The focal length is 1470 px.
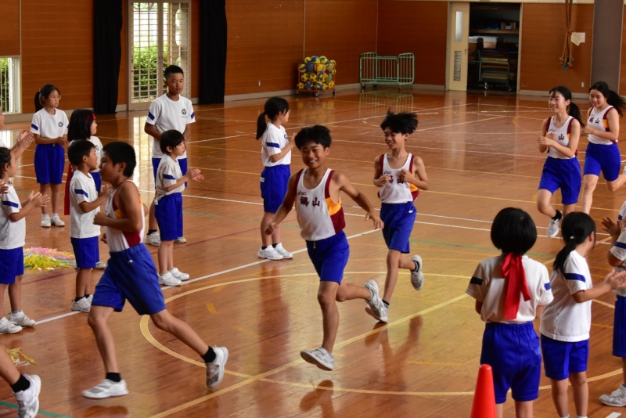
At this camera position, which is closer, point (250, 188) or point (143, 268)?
point (143, 268)

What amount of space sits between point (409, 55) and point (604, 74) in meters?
7.78

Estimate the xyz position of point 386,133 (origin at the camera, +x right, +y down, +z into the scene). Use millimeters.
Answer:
(585, -597, 11610)

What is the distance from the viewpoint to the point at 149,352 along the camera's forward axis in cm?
1053

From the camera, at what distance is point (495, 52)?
156 feet

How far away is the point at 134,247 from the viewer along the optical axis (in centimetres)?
919

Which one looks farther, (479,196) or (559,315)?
(479,196)

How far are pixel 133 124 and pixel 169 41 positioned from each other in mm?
6928

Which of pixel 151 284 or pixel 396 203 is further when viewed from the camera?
pixel 396 203

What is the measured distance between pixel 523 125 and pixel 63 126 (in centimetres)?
1843

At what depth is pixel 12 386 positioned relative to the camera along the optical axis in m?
8.41

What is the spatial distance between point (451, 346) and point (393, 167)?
168 cm

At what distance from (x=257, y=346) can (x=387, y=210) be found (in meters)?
1.74

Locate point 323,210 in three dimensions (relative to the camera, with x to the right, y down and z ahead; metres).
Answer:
(0.07, 0.01, 10.04)

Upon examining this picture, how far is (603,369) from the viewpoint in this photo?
394 inches

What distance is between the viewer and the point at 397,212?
11.8m

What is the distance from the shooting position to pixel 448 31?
1892 inches

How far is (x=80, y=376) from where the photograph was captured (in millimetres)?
9760

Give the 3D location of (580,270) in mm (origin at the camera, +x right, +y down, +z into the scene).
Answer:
(1406, 323, 7726)

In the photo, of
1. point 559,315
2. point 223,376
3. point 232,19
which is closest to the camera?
point 559,315

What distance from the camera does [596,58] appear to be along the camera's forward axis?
4402 cm

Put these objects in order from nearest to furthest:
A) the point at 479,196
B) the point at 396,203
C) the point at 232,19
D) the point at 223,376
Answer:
the point at 223,376 → the point at 396,203 → the point at 479,196 → the point at 232,19

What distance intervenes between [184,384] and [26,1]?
24227 millimetres
